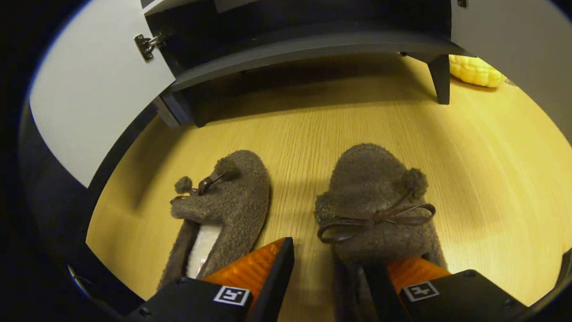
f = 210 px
[request] Locate the shoe cabinet and estimate the distance from the camera (m). Format: JSON
[reply] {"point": [306, 44], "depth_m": 0.228}
